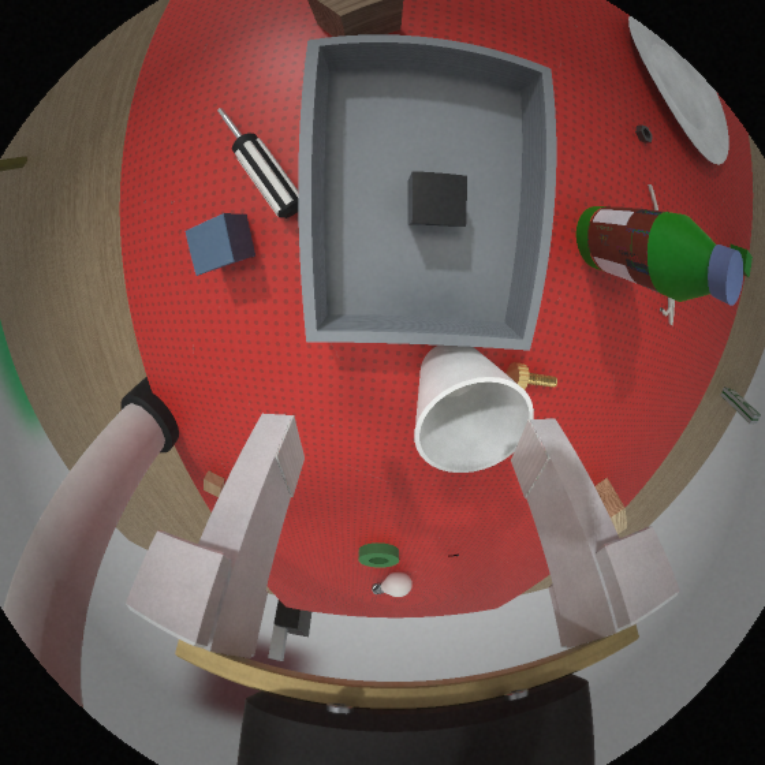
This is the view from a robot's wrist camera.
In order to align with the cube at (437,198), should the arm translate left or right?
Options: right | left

right

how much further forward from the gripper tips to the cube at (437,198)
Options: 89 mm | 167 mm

89 mm

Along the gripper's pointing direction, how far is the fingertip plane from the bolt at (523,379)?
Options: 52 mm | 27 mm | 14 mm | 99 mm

99 mm

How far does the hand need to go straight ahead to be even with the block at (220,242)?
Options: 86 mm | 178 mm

86 mm

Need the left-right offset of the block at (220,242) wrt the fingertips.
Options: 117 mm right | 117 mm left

117 mm left

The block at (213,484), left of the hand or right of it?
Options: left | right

left

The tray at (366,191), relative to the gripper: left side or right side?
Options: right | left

left

